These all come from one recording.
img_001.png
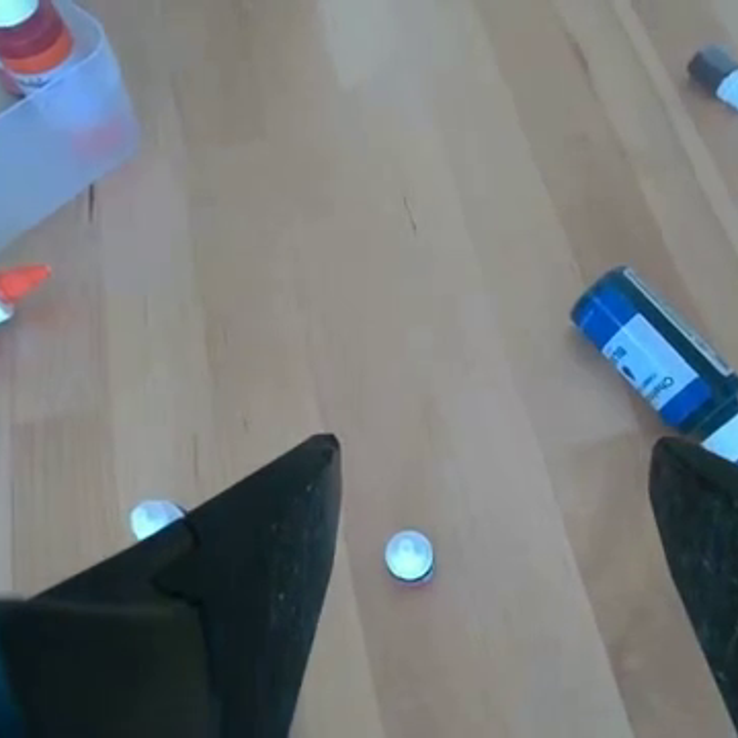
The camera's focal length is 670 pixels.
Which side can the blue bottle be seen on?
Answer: Right.
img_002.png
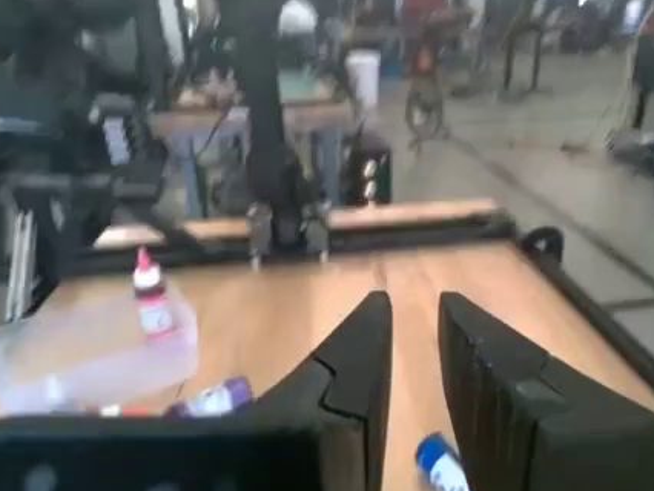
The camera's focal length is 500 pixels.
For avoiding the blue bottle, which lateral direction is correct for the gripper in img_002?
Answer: Left.
